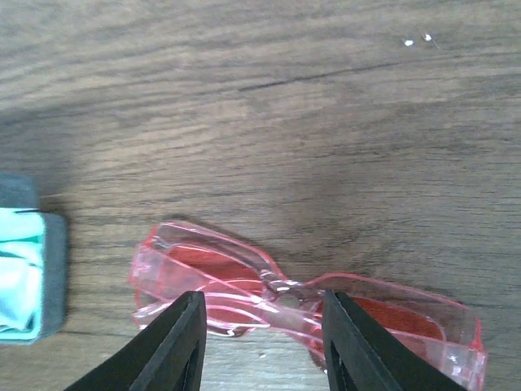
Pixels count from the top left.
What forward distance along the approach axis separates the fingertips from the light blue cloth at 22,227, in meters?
0.077m more.

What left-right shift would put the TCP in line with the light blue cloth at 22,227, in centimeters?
About 13.4cm to the left, I think.

